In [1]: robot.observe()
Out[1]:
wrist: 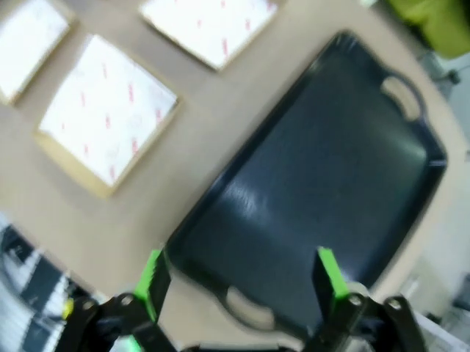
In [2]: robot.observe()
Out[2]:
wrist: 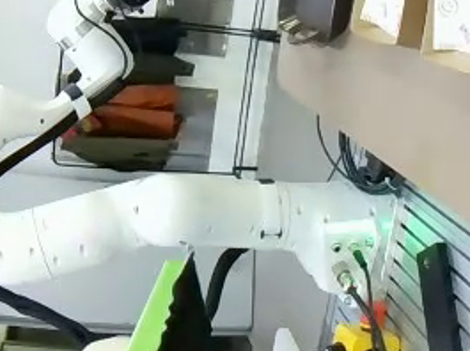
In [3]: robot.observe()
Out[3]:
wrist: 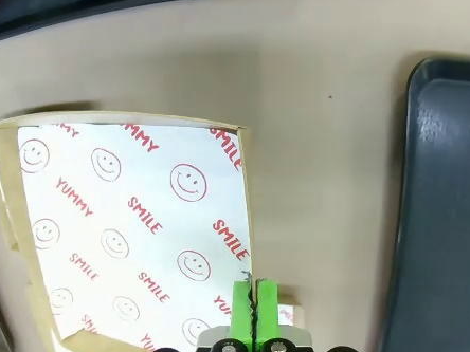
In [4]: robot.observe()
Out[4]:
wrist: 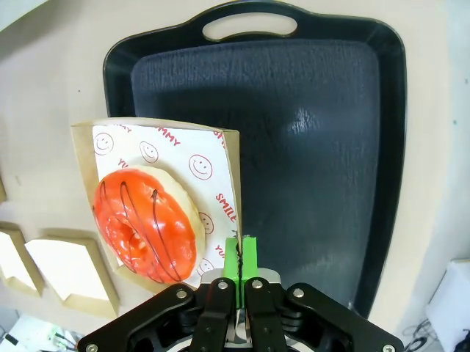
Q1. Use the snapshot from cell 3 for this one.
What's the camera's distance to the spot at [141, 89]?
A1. 13.3 inches.

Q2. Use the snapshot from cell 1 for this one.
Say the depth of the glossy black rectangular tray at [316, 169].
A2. 13.0 inches.

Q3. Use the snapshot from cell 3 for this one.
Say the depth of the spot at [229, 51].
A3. 12.5 inches.

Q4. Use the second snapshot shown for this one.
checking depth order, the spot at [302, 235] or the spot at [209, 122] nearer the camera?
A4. The spot at [302, 235].

